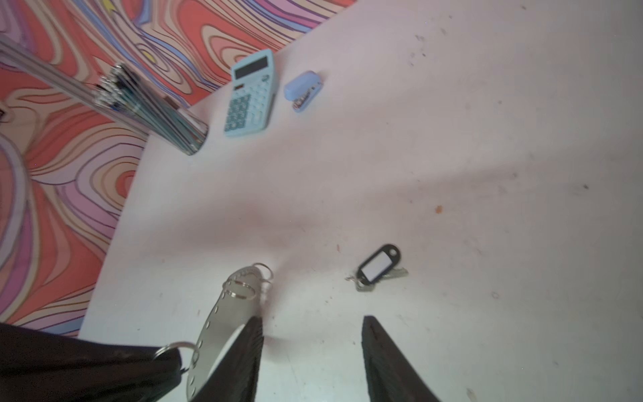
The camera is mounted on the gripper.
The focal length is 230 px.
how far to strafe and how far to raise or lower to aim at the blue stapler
left by 1.6 centimetres; up by 7.7 centimetres
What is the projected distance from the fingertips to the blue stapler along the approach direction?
34.0 centimetres
